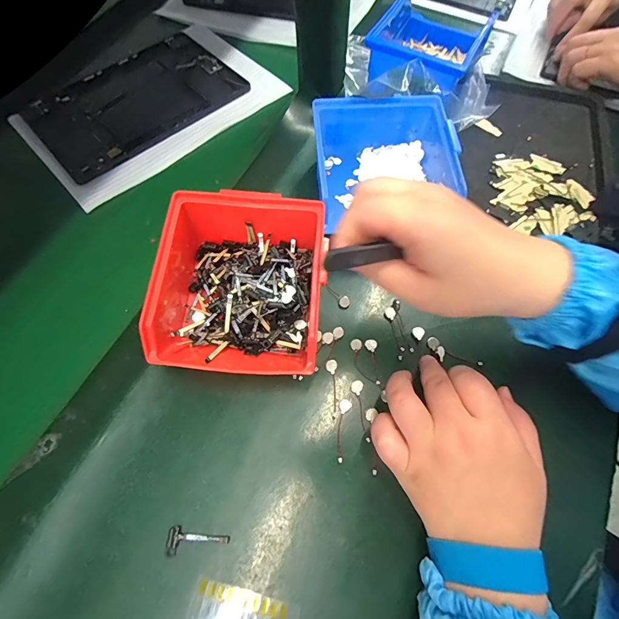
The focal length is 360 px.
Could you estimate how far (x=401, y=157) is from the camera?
37.0 centimetres

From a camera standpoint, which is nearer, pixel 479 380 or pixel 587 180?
pixel 479 380

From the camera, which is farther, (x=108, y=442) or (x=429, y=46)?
(x=429, y=46)

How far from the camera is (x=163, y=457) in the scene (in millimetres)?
265

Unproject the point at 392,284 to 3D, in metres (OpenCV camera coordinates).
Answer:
(0.047, -0.014, 0.204)

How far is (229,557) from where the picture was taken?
24.1 centimetres

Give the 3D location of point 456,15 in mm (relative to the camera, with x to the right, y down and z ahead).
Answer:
(205, -411, 498)

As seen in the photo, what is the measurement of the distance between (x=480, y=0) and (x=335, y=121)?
0.370 meters

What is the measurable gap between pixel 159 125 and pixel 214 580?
0.443 m

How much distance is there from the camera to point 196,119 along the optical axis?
418mm

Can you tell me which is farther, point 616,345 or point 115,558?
point 115,558

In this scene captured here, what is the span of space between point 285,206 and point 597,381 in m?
0.247

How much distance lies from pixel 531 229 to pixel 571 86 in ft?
0.702

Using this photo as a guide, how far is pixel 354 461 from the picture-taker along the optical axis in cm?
26.3

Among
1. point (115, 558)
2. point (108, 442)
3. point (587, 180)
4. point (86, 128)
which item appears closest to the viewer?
point (115, 558)

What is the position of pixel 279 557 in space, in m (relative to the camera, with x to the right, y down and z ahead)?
(-0.020, 0.168, 0.242)

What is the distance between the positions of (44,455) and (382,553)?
9.76 inches

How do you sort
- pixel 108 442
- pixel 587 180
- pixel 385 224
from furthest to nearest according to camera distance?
pixel 587 180 → pixel 108 442 → pixel 385 224

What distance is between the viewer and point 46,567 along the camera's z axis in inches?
9.20

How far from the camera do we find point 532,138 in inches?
15.07

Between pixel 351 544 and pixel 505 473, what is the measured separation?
113 mm

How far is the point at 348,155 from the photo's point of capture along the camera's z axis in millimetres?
382

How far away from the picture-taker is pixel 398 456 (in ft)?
0.729
